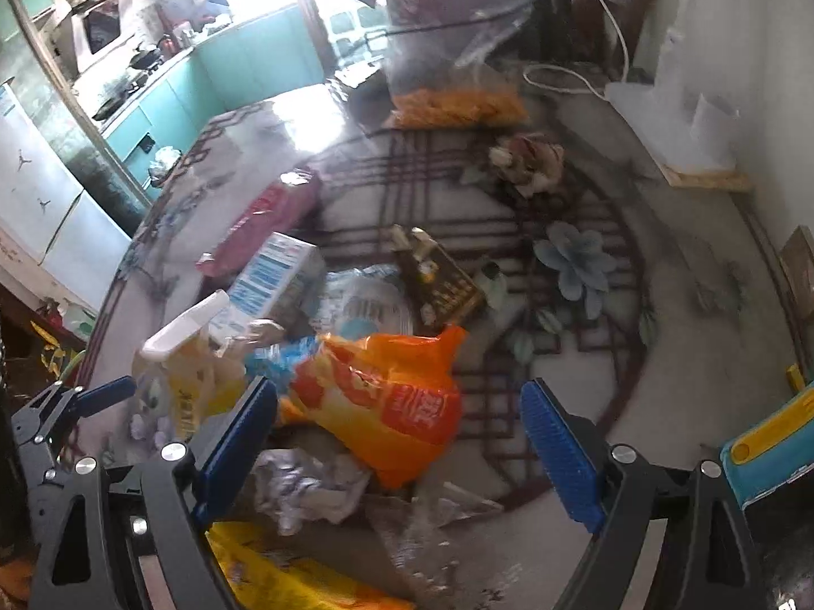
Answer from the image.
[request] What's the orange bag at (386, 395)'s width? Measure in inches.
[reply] The estimated width of the orange bag at (386, 395) is 3.4 inches.
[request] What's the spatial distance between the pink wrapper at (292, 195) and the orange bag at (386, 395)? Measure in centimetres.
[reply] Measured point to point, the pink wrapper at (292, 195) and the orange bag at (386, 395) are 22.1 centimetres apart.
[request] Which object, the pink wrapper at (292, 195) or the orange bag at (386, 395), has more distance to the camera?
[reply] Between the pink wrapper at (292, 195) and the orange bag at (386, 395), the object deeper in the scene is the pink wrapper.
